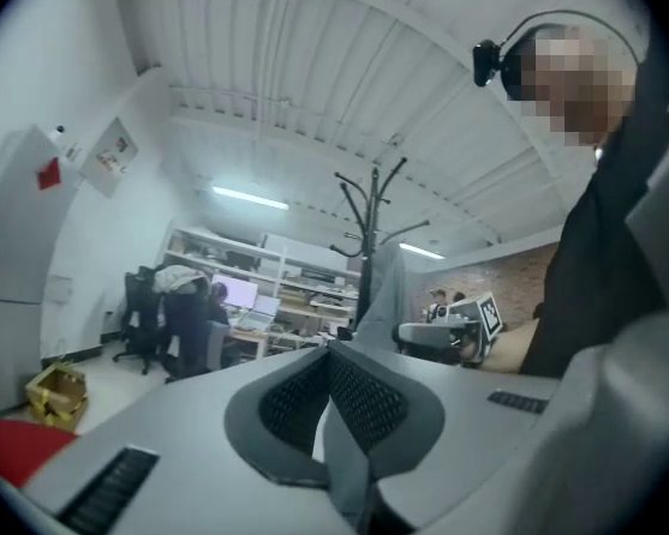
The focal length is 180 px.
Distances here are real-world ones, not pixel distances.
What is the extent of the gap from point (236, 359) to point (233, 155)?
8.155 feet

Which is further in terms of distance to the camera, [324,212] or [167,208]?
[324,212]

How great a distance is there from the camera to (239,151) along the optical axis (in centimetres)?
192.5

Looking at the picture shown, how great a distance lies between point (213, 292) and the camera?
4.286 ft

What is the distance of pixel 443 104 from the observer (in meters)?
1.08

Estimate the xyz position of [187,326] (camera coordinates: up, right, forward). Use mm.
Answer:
(-442, -1042, 1054)

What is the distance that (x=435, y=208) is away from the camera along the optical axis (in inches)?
90.74

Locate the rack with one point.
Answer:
(368, 209)

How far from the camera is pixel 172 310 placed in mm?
1036

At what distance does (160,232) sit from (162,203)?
0.42 metres

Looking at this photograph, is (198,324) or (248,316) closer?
(198,324)

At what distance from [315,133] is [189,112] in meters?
1.44

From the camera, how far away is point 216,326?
3.952 ft

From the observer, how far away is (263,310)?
2056mm

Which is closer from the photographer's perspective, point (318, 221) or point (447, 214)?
point (447, 214)

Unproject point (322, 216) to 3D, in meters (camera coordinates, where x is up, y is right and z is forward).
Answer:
(0.934, -0.217, 3.220)

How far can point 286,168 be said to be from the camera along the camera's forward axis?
86.35 inches

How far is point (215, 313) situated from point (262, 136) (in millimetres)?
1763
